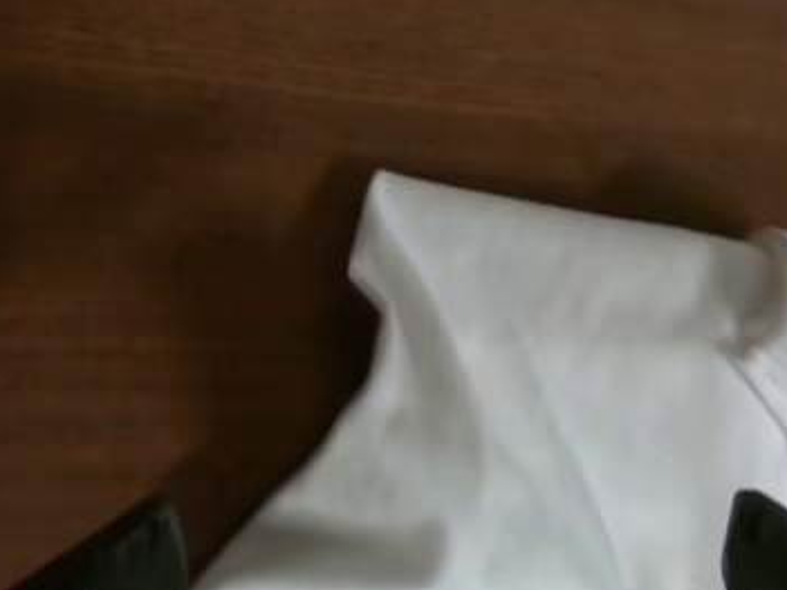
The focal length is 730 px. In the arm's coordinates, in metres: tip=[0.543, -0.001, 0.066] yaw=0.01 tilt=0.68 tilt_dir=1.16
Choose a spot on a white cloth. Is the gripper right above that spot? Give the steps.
White cloth: at (633, 366)
Spot straight below the gripper: (361, 475)
Offset right in the image ≈ 0.060 m
Offset up in the image ≈ 0.024 m
Image right, in the arm's axes = (cos(yaw), sin(yaw)) = (cos(0.01), sin(0.01)) = (1.000, 0.010)
Image up, in the arm's axes = (-sin(yaw), cos(yaw)) = (-0.010, 1.000)
Move = offset right * image right + offset up * image up = 0.060 * (1.000, 0.010) + 0.024 * (-0.010, 1.000) = (0.060, 0.025) m
New position = tip + move = (0.543, -0.001) + (0.060, 0.025) = (0.603, 0.024) m
Length of the move = sqrt(0.060^2 + 0.025^2) = 0.065 m
Lined up (within 0.02 m)? 0.065 >= 0.02, so no
